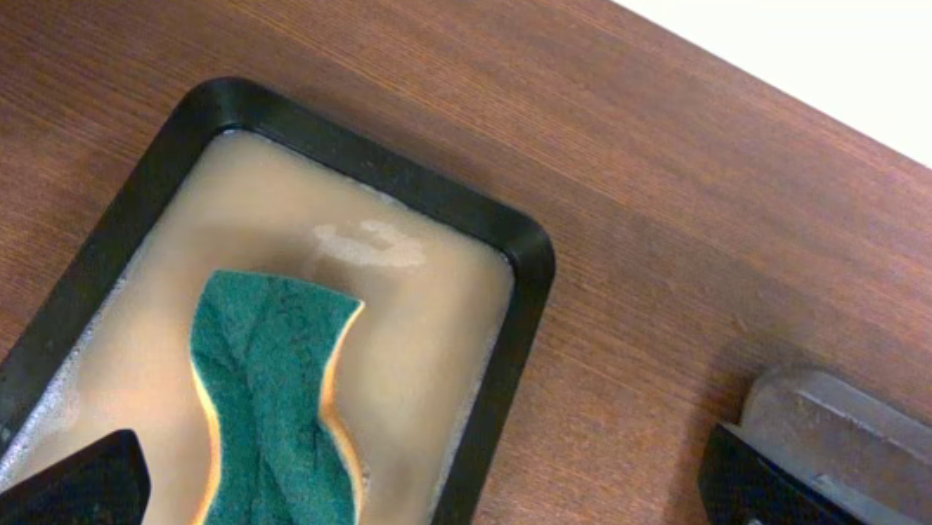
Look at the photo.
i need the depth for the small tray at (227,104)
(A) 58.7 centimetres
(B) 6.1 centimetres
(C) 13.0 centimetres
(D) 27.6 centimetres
D
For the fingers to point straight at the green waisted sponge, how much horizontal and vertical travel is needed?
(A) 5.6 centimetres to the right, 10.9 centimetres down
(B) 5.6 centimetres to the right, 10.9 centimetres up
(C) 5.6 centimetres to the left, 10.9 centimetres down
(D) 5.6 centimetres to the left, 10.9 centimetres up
C
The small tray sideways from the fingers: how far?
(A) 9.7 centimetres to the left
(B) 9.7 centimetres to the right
A
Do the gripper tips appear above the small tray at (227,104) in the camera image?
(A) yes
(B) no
B
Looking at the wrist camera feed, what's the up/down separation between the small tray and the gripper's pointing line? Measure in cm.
1.9 centimetres up
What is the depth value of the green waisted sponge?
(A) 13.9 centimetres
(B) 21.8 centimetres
B
